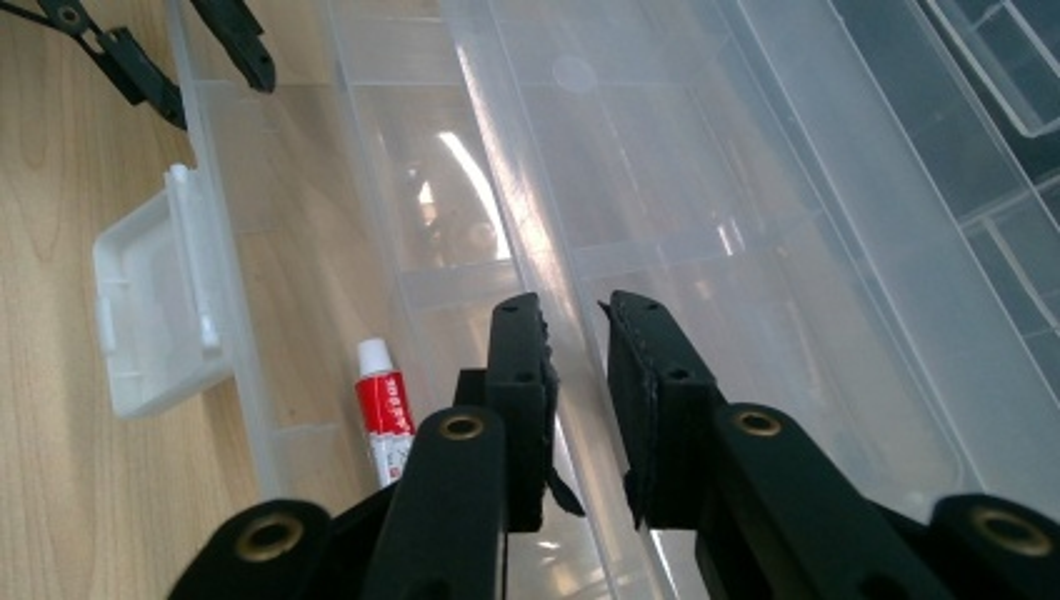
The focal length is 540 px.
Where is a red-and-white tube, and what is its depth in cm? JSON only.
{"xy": [386, 418], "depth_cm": 23.4}
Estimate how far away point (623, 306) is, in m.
0.104
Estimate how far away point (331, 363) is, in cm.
25.6
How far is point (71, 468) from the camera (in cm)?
20.7
